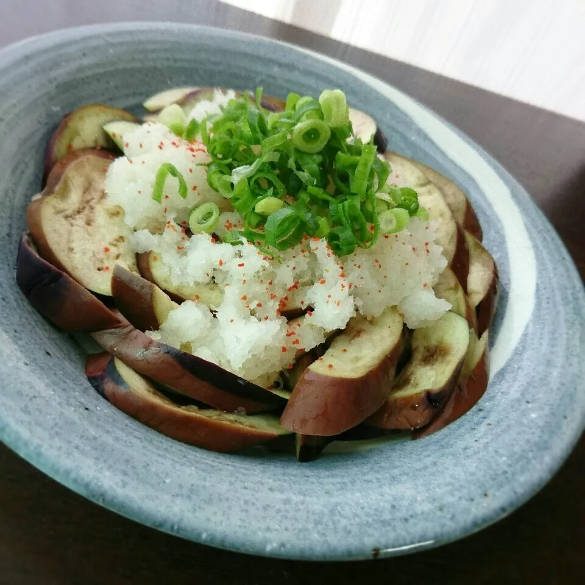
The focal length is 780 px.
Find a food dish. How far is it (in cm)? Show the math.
Pixel: (261, 270)
Edge pixels: (34, 197), (487, 354)
Apparent span = √((487 - 34)² + (354 - 197)²) = 479 px
Actual span ≈ 15.3 cm
Distance = focal length × actual span / apparent span = 780 × 15.3 / 479 = 24.9 cm
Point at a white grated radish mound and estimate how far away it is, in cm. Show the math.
Pixel: (259, 274)
Edge pixels: (108, 198), (422, 325)
Apparent span = √((422 - 108)² + (325 - 198)²) = 339 px
Actual span ≈ 10.8 cm
Distance = focal length × actual span / apparent span = 780 × 10.8 / 339 = 24.8 cm
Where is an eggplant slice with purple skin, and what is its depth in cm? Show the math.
Pixel: (175, 414)
Edge pixels: (85, 372), (284, 434)
Apparent span = √((284 - 85)² + (434 - 372)²) = 208 px
Actual span ≈ 5.9 cm
Distance = focal length × actual span / apparent span = 780 × 5.9 / 208 = 22.1 cm
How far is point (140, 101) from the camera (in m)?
0.313
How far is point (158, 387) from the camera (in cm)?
22.8
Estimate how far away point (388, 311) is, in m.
0.252
